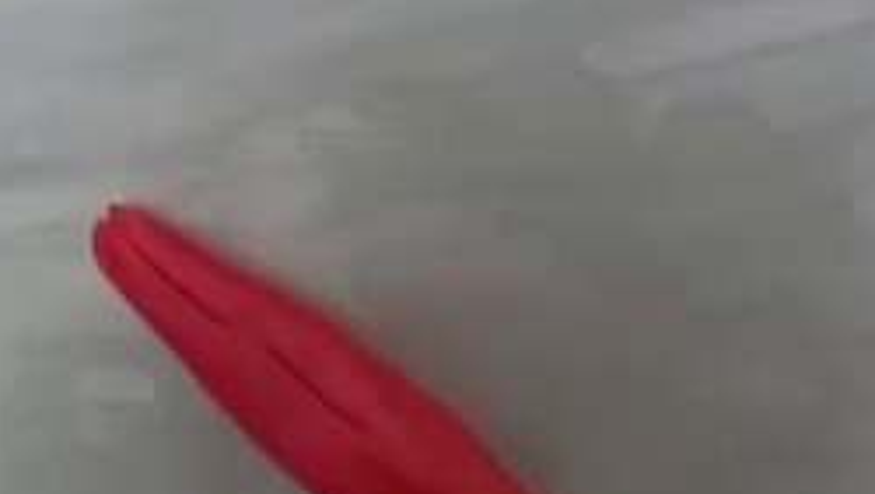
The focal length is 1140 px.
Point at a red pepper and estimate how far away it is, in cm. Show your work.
Pixel: (334, 429)
Edges: (306, 488), (404, 373)
Size in pixels = sqrt((404 - 306)^2 + (488 - 373)^2) = 151 px
Physical size: about 1.4 cm
Depth = focal length * physical size / size in pixels = 1140 * 1.4 / 151 = 10.6 cm
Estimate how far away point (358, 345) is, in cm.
10.6
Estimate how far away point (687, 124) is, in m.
0.107
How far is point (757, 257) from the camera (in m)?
0.109
